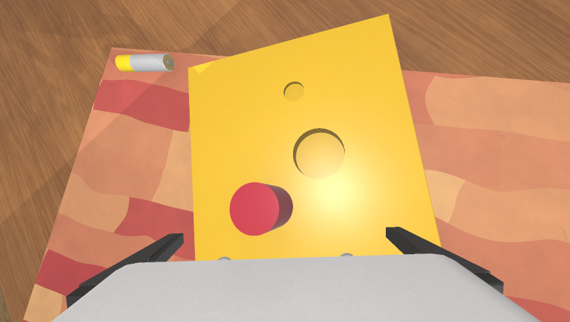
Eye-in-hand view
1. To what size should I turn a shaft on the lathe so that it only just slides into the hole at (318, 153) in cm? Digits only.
4
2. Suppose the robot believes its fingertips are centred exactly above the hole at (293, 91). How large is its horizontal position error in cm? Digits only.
11
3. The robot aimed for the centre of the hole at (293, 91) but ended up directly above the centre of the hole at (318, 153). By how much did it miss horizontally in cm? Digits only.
6
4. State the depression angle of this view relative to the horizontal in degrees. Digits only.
73
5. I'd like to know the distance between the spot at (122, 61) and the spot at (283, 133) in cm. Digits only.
21
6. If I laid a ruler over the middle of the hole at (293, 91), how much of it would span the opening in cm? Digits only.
2
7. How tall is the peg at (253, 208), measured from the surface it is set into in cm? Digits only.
4
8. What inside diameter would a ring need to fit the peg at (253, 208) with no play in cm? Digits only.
3
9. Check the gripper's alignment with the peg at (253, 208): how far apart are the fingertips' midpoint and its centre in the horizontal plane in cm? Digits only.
3
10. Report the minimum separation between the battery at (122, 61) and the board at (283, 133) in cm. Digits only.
3
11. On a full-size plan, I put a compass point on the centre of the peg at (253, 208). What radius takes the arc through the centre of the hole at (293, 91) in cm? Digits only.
10
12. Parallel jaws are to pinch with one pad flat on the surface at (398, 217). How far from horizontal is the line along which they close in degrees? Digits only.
90
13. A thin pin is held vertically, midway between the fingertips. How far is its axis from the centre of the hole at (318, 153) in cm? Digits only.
6
